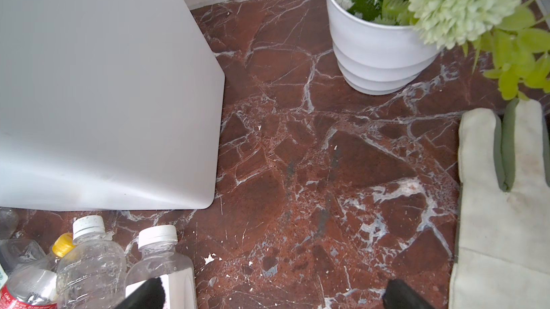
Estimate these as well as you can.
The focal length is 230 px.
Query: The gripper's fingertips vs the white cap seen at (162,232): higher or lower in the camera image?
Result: lower
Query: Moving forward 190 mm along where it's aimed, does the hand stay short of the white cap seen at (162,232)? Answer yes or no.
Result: no
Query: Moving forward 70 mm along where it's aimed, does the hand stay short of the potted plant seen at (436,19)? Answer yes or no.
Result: yes
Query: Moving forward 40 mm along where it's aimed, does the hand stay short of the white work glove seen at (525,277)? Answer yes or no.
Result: yes
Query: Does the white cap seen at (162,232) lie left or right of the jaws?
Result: left
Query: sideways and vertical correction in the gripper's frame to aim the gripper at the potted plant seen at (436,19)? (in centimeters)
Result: right 10.3 cm, then up 9.7 cm
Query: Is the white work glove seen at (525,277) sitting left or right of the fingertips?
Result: right
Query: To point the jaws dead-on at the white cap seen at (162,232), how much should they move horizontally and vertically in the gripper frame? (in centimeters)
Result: left 11.9 cm, then down 9.5 cm
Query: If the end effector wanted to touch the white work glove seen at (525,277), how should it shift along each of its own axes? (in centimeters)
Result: right 21.6 cm, then down 8.0 cm, then forward 6.4 cm
